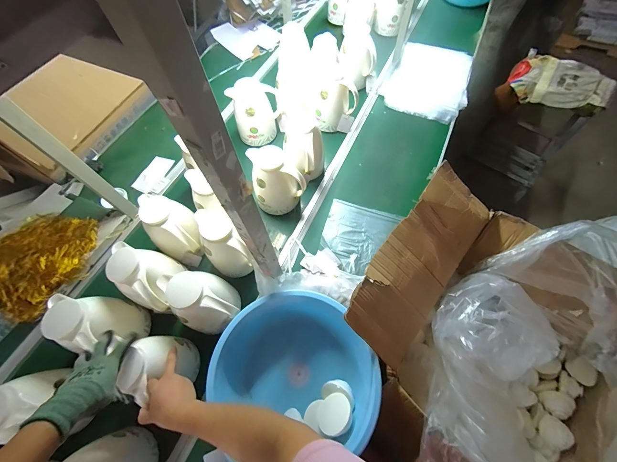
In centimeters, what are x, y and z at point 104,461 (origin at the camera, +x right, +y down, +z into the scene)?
(-40.5, 45.7, 52.7)

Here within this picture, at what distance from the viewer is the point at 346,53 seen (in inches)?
43.19

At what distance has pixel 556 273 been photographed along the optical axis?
2.404 feet

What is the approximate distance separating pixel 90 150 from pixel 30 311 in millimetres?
621

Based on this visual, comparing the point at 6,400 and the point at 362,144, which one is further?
the point at 362,144

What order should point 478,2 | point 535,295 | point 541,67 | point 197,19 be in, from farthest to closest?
point 197,19 > point 478,2 > point 541,67 > point 535,295

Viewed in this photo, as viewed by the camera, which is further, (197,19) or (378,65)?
(197,19)

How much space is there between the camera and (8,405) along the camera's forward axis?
0.523m

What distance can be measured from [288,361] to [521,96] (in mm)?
1688

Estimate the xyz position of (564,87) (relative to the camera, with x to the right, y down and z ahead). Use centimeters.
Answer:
(124.1, -69.5, 128.8)

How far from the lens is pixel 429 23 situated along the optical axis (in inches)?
66.95

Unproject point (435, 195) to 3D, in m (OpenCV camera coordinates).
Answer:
(0.341, -0.096, 0.715)

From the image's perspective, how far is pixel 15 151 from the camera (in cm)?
90.8

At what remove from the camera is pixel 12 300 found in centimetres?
78.1

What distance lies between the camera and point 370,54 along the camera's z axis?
3.465ft

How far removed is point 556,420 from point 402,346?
22.13 inches

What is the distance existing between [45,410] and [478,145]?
2013mm

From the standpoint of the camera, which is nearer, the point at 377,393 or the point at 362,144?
the point at 377,393

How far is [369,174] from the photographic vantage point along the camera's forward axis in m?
0.989

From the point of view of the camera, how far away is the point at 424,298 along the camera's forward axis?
2.201 ft

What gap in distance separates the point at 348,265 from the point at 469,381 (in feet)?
1.334

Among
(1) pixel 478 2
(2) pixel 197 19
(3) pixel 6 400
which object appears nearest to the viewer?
(3) pixel 6 400

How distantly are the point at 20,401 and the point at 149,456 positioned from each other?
0.284 m
